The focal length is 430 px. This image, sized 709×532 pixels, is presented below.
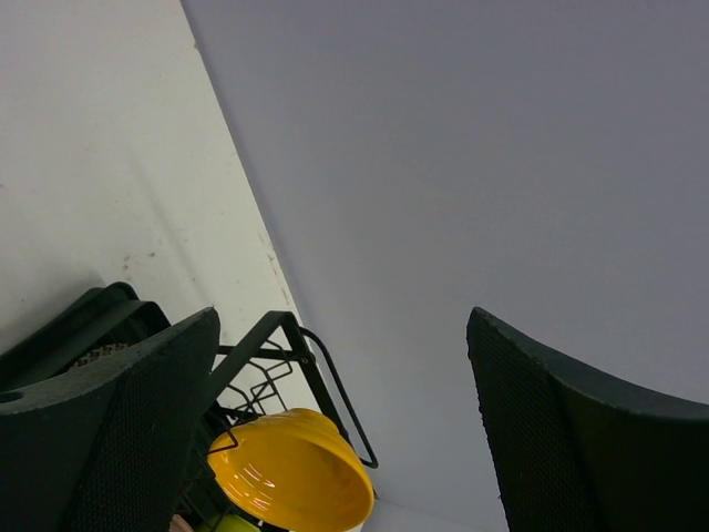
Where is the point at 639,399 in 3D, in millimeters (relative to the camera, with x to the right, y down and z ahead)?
(46, 21, 70)

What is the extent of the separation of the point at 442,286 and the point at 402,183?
0.544ft

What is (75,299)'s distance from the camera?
1.498 ft

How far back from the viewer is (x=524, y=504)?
9.7 centimetres

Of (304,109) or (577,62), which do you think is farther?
(304,109)

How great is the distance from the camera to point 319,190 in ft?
2.10

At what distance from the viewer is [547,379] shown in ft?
0.28

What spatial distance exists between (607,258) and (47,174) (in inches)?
24.46

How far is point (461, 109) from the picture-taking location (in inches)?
19.38

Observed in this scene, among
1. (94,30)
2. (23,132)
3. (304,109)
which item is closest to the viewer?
(23,132)

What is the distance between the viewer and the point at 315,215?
0.67 meters

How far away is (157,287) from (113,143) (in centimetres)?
17.7

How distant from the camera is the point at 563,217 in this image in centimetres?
50.6

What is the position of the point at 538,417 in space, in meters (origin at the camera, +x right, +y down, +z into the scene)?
(0.037, 0.031, 0.090)

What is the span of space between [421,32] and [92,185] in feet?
1.31

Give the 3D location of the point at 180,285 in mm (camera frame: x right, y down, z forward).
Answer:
(-241, 21, 570)

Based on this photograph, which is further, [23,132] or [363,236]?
[363,236]

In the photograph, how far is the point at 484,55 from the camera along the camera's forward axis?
454mm

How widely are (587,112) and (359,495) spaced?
419mm

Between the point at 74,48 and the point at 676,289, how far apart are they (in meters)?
0.72

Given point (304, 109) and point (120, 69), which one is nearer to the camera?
point (120, 69)

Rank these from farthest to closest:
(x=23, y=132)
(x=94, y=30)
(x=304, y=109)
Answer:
1. (x=304, y=109)
2. (x=94, y=30)
3. (x=23, y=132)

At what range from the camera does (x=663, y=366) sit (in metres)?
0.55
